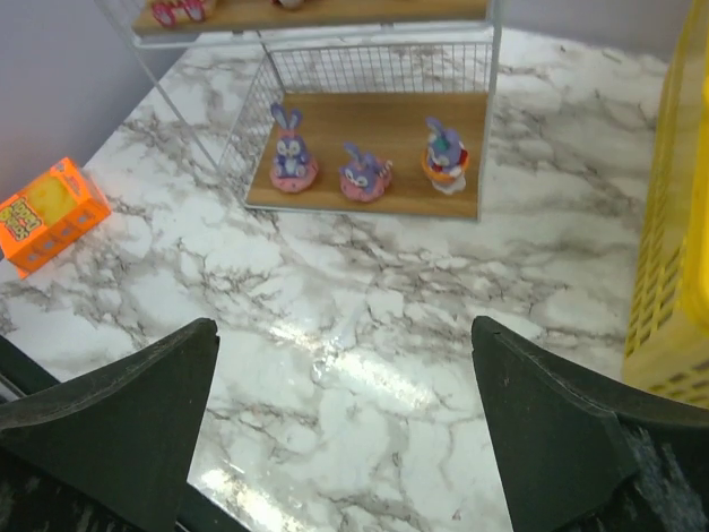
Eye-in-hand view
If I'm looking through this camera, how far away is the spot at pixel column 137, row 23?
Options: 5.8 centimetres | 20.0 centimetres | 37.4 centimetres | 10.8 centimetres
37.4 centimetres
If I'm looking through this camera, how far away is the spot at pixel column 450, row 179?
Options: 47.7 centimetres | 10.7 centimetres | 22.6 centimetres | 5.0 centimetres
47.7 centimetres
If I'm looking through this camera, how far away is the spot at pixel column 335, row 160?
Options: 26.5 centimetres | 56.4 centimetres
56.4 centimetres
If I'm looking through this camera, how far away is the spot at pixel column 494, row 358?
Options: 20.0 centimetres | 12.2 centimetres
12.2 centimetres
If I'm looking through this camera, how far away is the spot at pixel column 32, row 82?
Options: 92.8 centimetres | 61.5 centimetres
61.5 centimetres
